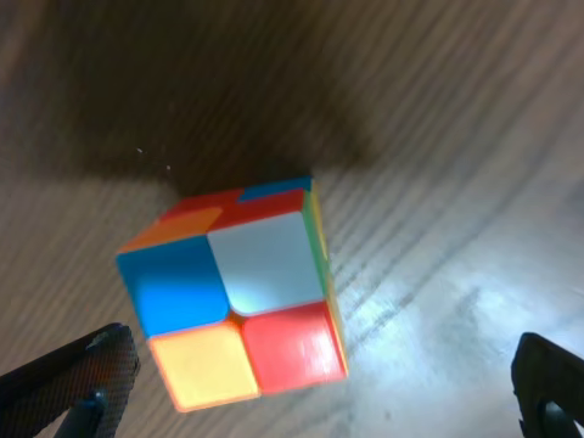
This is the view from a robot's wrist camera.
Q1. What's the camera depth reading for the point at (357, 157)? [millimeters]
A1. approx. 140mm

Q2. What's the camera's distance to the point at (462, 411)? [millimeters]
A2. approx. 168mm

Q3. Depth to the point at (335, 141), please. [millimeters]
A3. approx. 139mm

